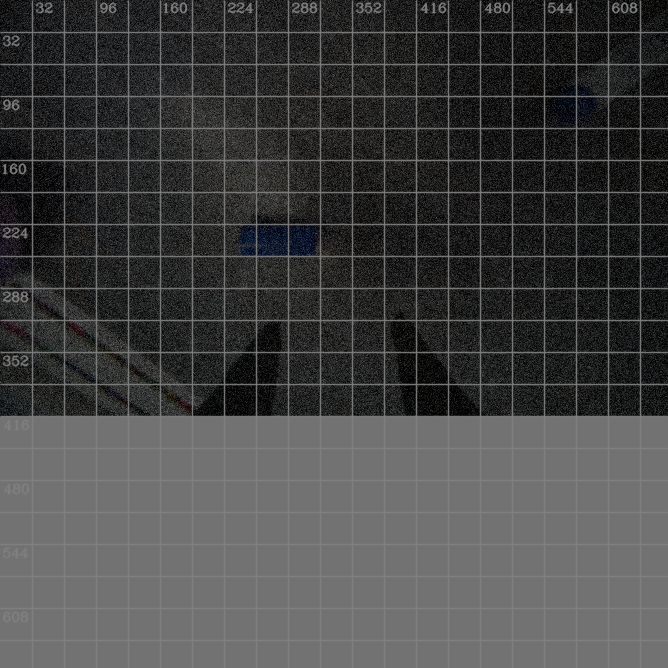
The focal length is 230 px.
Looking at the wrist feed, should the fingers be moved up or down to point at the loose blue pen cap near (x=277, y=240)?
up
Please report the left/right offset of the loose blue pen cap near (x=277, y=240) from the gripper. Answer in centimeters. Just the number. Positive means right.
-2.7
